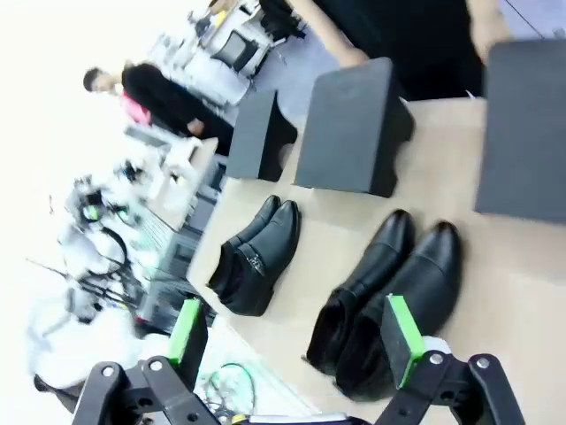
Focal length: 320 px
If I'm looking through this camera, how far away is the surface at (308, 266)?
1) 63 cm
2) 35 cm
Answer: 1
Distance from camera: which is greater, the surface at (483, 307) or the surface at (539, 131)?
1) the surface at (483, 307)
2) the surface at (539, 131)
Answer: 1
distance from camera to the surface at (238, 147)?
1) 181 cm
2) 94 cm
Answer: 2
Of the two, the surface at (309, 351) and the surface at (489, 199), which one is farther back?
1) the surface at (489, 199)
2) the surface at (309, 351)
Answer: 2
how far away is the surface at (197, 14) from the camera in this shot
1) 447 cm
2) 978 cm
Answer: 1
